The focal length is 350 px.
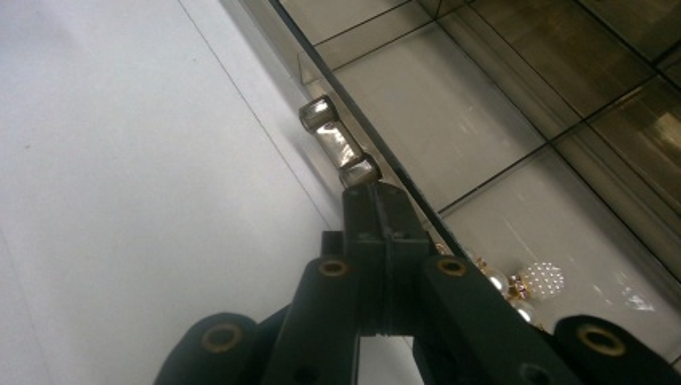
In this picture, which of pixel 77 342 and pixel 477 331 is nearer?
pixel 477 331

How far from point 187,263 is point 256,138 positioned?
0.05 meters

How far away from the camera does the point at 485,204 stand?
121 millimetres

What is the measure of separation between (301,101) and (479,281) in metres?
0.10

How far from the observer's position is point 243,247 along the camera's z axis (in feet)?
0.38

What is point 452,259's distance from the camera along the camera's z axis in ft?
0.24

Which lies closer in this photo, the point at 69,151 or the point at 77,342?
the point at 77,342

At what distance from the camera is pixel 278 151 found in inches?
5.00

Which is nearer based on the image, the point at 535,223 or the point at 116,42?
the point at 535,223

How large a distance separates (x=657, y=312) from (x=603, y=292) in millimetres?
17

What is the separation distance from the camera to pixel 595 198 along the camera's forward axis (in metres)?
0.12

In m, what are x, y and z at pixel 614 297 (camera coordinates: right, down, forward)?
(0.089, 0.034, 0.111)

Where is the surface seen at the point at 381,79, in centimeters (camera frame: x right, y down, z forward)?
(1.7, -4.6, 13.9)

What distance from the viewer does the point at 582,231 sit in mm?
119

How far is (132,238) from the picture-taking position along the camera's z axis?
115 mm

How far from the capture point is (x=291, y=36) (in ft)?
0.47

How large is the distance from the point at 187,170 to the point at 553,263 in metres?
0.13

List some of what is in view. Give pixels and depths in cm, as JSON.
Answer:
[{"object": "drawer handle", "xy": [339, 148], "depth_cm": 9.8}]
